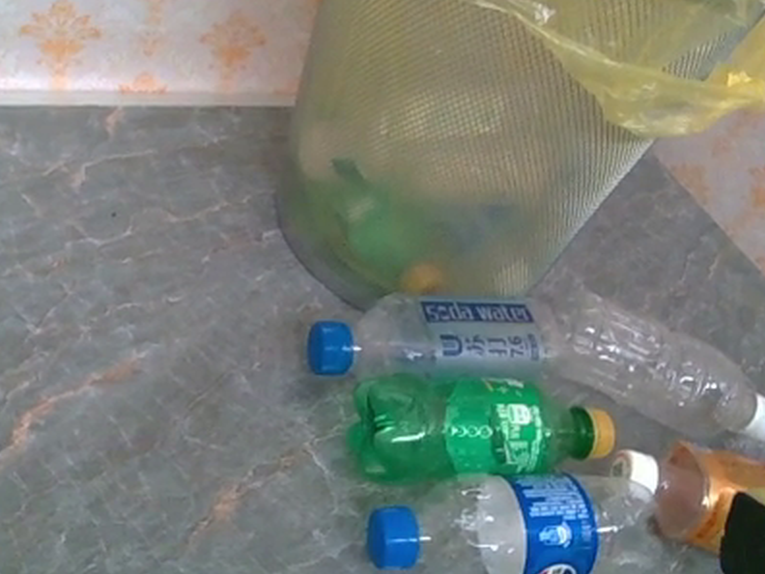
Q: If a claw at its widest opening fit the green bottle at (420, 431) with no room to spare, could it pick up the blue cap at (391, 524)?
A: yes
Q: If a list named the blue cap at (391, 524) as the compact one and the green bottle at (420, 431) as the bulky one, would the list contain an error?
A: no
